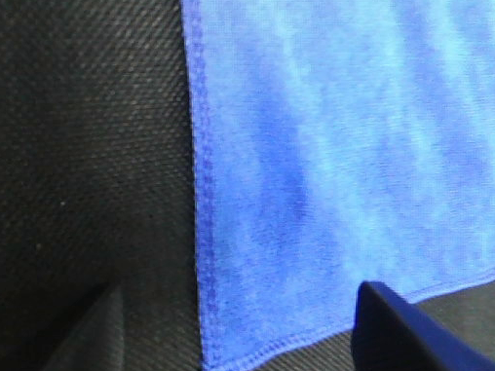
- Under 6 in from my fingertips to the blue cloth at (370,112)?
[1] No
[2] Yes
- 2
